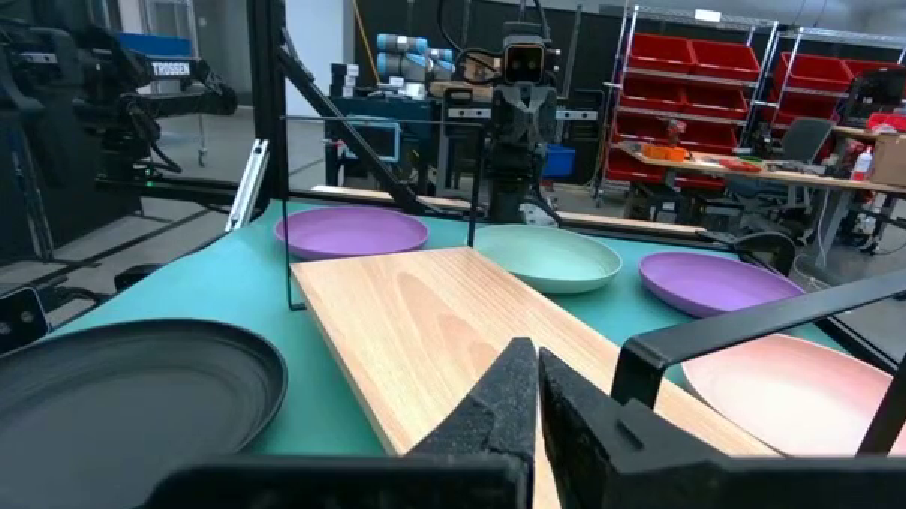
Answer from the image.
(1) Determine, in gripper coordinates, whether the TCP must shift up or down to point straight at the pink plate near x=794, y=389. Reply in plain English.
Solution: In gripper coordinates, the vertical direction toward the pink plate near x=794, y=389 is down.
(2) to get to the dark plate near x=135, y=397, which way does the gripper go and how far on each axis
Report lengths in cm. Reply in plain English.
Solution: Using the gripper's own axes, the move from the fingertips to the dark plate near x=135, y=397 is 24.2cm left, 13.5cm down and 17.3cm forward.
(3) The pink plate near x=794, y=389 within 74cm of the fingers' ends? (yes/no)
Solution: yes
